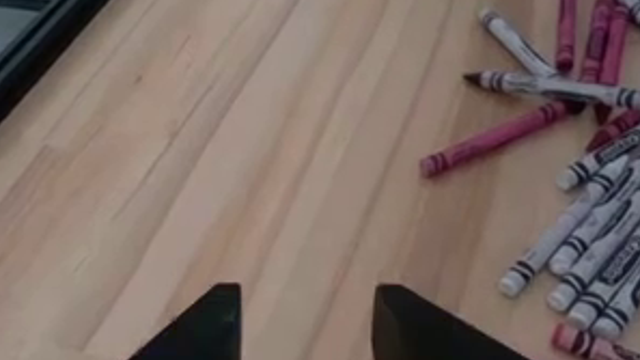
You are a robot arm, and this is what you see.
What is the distance between the camera and the point at <223, 205>? 33.1cm
Estimate the camera's range to the point at <625, 33>. 38.2cm
Work out how far the point at <115, 335> is from the point at <82, 48>. 21.9cm
